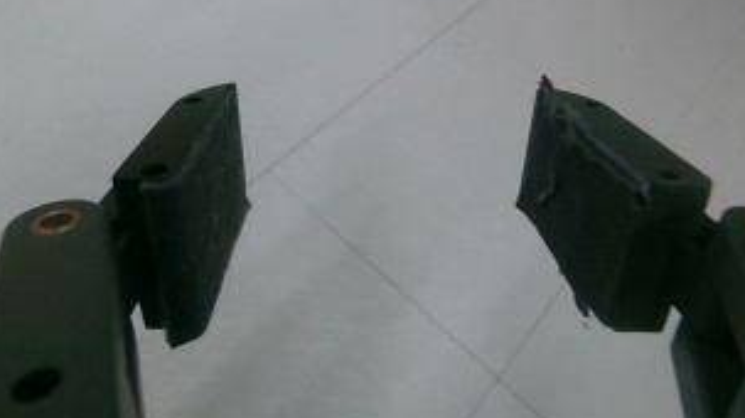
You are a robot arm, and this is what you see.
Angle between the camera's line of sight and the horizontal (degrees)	61
